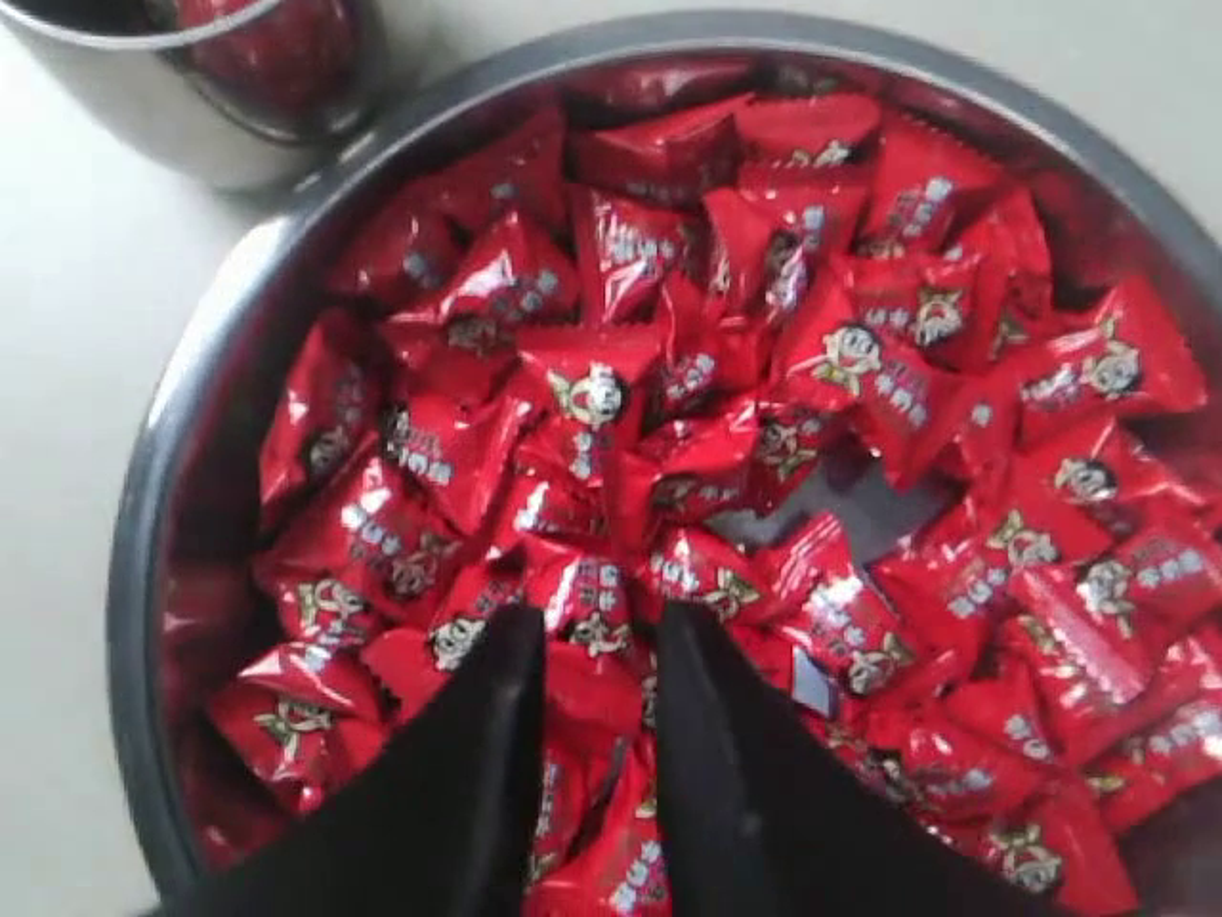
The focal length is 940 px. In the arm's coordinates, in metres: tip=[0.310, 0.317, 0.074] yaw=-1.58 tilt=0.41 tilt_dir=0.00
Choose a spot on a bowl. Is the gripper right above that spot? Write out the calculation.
Bowl: pixel (188, 619)
Going straight down, the gripper lands at: (599, 601)
Error right in the image ~ -0.078 m
Error up in the image ~ -0.005 m
Image right, in the arm's axes = (cos(yaw), sin(yaw)) = (cos(-1.58), sin(-1.58)) = (-0.009, -1.000)
Image up, in the arm's axes = (-sin(yaw), cos(yaw)) = (1.000, -0.009)
Move = error right * image right + error up * image up = -0.078 * (-0.009, -1.000) + (-0.005) * (1.000, -0.009) = (-0.004, 0.078) m
Goal = tip + move = (0.310, 0.317) + (-0.004, 0.078) = (0.306, 0.395) m
Distance to move = sqrt((-0.004)**2 + 0.078**2) = 0.078 m
Lined up (within 0.02 m)? 0.078 >= 0.02, so no
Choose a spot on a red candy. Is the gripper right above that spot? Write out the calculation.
Red candy: pixel (329, 405)
Going straight down, the gripper lands at: (599, 601)
Error right in the image ~ -0.054 m
Error up in the image ~ 0.037 m
Image right, in the arm's axes = (cos(yaw), sin(yaw)) = (cos(-1.58), sin(-1.58)) = (-0.009, -1.000)
Image up, in the arm's axes = (-sin(yaw), cos(yaw)) = (1.000, -0.009)
Move = error right * image right + error up * image up = -0.054 * (-0.009, -1.000) + 0.037 * (1.000, -0.009) = (0.037, 0.054) m
Goal = tip + move = (0.310, 0.317) + (0.037, 0.054) = (0.347, 0.371) m
Distance to move = sqrt(0.037**2 + 0.054**2) = 0.065 m
Lined up (within 0.02 m)? 0.065 >= 0.02, so no
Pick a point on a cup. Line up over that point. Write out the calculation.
Cup: pixel (231, 90)
Going straight down, the gripper lands at: (599, 601)
Error right in the image ~ -0.062 m
Error up in the image ~ 0.086 m
Image right, in the arm's axes = (cos(yaw), sin(yaw)) = (cos(-1.58), sin(-1.58)) = (-0.009, -1.000)
Image up, in the arm's axes = (-sin(yaw), cos(yaw)) = (1.000, -0.009)
Move = error right * image right + error up * image up = -0.062 * (-0.009, -1.000) + 0.086 * (1.000, -0.009) = (0.087, 0.061) m
Goal = tip + move = (0.310, 0.317) + (0.087, 0.061) = (0.397, 0.378) m
Distance to move = sqrt(0.087**2 + 0.061**2) = 0.106 m
Lined up to begin with (within 0.02 m)? 0.106 >= 0.02, so no
